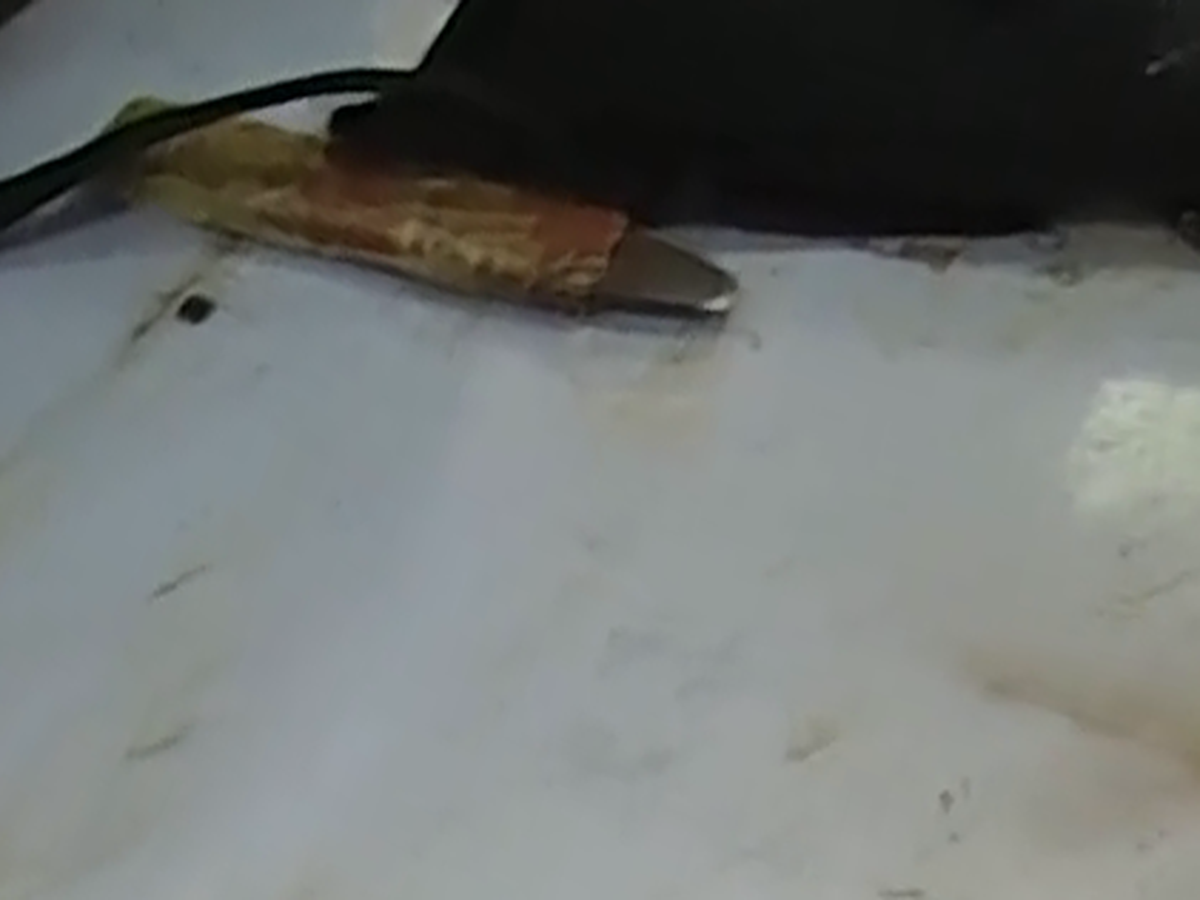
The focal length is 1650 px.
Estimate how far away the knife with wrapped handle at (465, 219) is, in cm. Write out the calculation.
Edge pixels: (145, 152), (733, 306)
Physical span ≈ 16.5 cm
Apparent span = √((733 − 145)² + (306 − 152)²) = 608 px
Distance = focal length × physical span ÷ apparent span = 1650 × 16.5 ÷ 608 = 44.8 cm
